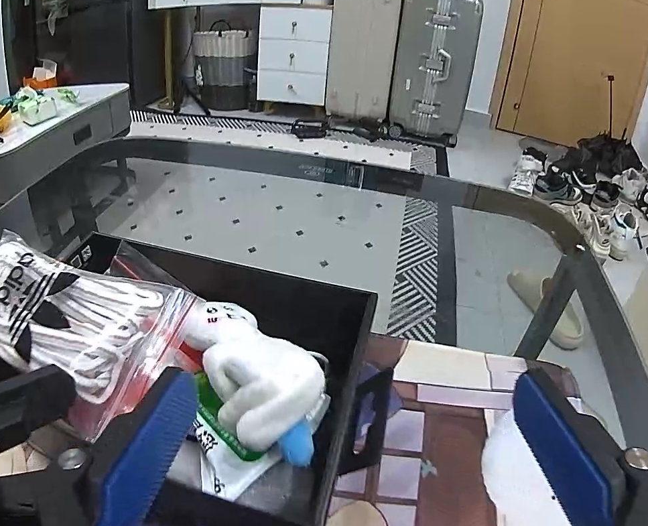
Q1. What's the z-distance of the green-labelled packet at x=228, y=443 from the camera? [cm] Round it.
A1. 16

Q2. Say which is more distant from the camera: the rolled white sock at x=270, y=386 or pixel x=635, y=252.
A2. pixel x=635, y=252

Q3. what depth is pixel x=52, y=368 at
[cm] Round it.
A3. 11

